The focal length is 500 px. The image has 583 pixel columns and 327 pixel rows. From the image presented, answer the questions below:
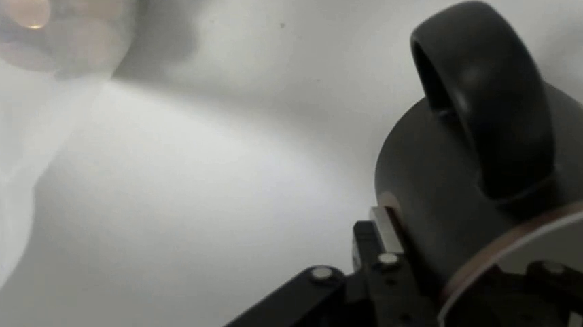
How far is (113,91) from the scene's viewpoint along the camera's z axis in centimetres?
21.9

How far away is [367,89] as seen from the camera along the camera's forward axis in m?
0.210

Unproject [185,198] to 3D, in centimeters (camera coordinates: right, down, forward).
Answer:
(-5.2, 1.7, 24.6)

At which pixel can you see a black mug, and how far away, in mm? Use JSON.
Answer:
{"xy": [452, 142], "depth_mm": 140}

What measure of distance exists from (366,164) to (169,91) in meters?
0.094

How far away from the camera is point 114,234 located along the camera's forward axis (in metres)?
0.261

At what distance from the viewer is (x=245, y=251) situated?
261 mm

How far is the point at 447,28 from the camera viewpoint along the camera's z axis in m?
0.114

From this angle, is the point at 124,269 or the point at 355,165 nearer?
the point at 355,165

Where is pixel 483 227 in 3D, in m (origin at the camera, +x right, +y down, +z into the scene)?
(0.045, 0.015, 0.112)

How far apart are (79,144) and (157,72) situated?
55 millimetres

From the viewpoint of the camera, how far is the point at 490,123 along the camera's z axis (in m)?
0.105

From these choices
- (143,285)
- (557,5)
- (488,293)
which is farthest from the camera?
(143,285)

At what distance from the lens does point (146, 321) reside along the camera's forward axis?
0.965 ft

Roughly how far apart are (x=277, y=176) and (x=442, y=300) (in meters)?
0.131

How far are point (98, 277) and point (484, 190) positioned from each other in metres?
0.230

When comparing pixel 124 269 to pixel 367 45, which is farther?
pixel 124 269

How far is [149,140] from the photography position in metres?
0.230
